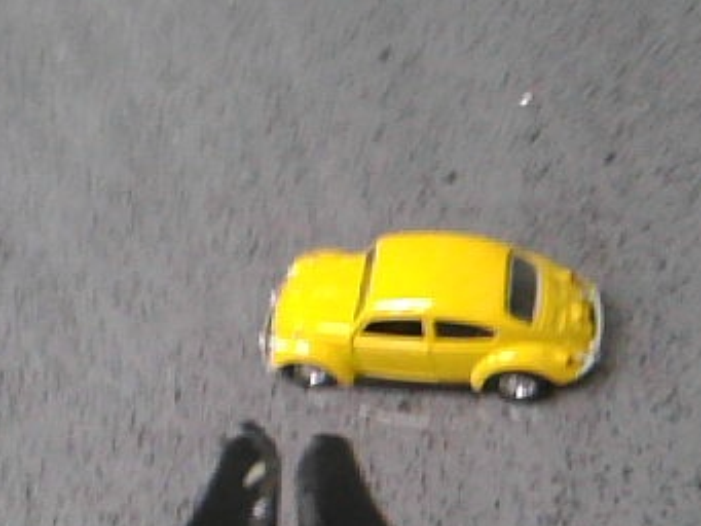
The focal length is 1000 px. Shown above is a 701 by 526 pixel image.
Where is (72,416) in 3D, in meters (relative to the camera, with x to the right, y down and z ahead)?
(-0.101, 0.056, 0.361)

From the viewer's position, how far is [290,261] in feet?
1.286

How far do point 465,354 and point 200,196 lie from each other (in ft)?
0.512

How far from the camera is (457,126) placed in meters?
0.424

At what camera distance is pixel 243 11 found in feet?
1.684

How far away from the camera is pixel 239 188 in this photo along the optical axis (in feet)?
1.396

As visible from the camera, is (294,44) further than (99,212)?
Yes

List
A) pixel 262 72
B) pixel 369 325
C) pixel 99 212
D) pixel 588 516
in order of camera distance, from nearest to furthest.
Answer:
pixel 588 516, pixel 369 325, pixel 99 212, pixel 262 72

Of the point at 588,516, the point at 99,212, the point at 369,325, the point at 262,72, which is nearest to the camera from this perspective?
the point at 588,516

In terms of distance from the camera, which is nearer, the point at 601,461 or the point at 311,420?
the point at 601,461

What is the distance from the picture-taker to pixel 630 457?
1.029ft

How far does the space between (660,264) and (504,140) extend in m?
0.087

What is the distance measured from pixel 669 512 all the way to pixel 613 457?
0.023 metres

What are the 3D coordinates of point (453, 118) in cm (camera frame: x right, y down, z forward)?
(4.3, -6.1, 42.8)

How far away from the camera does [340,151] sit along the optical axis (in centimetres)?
42.8

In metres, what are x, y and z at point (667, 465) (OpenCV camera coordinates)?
(0.093, 0.060, 0.310)

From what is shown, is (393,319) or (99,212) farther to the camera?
(99,212)

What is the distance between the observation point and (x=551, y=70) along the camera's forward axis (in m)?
0.435

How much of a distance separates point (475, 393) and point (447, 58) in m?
0.179

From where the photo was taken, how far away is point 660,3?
0.451 meters

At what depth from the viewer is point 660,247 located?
1.191ft

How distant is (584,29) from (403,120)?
9.1 centimetres

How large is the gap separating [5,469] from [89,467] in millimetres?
32
